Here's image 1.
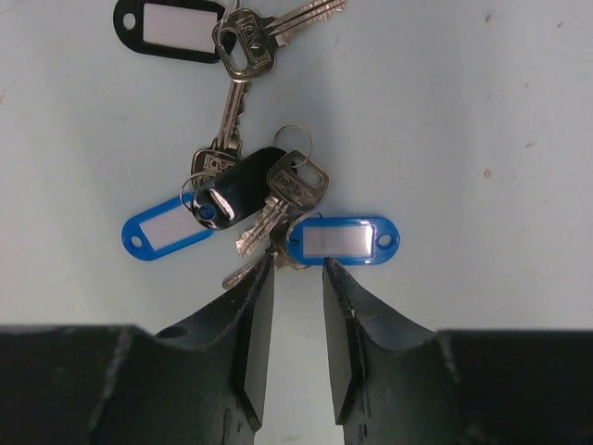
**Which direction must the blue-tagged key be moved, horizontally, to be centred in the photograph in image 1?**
right

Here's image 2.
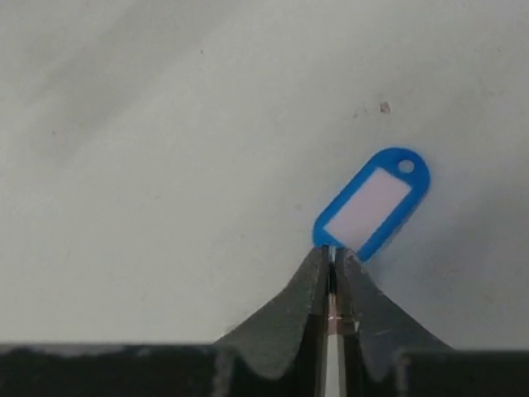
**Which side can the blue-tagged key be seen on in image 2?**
right

